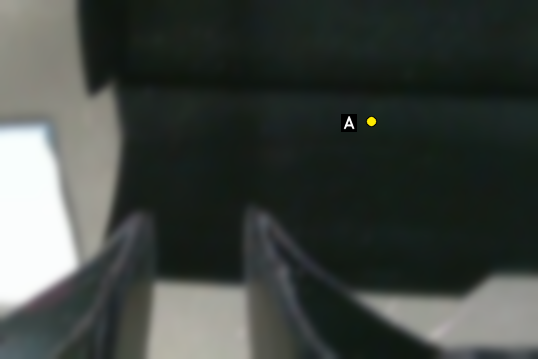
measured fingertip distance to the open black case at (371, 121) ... 7.3 cm
